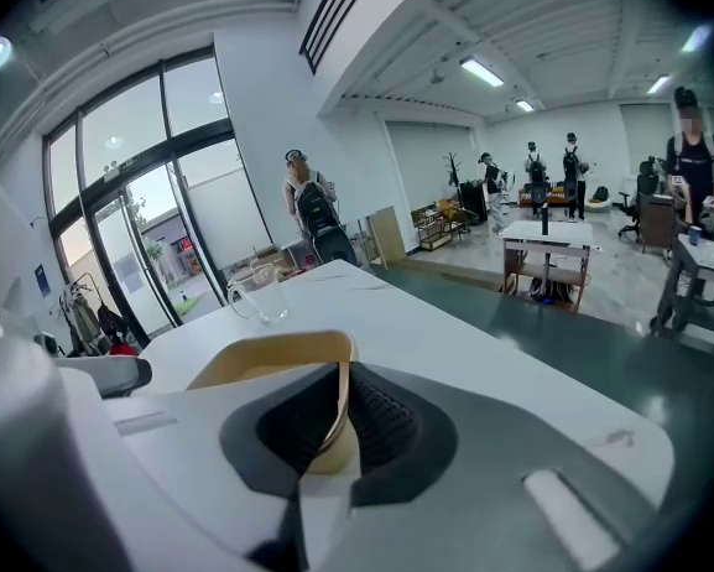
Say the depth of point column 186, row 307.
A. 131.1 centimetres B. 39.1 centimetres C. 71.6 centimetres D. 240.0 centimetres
D.
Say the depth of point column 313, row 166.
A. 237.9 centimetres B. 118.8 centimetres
A.
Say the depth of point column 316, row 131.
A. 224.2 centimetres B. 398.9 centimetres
A.
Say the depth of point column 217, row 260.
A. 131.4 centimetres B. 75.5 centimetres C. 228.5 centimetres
C.
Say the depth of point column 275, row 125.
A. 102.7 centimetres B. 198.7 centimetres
B.
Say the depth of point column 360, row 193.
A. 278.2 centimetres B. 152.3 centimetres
A.
